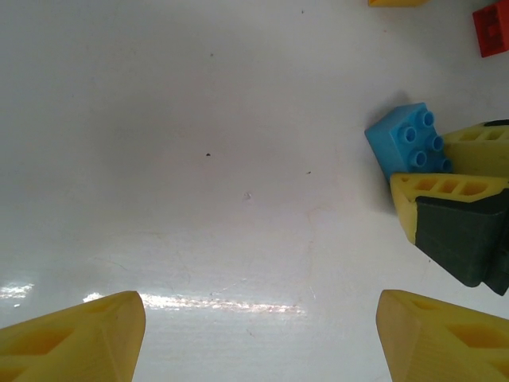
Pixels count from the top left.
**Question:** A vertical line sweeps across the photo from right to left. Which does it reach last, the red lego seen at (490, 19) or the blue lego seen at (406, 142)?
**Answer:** The blue lego

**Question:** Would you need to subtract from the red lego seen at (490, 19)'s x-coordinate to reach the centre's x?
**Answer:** Yes

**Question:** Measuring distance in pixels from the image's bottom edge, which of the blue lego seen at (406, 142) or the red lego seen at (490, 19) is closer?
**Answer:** The blue lego

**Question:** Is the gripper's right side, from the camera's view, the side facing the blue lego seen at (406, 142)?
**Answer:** Yes

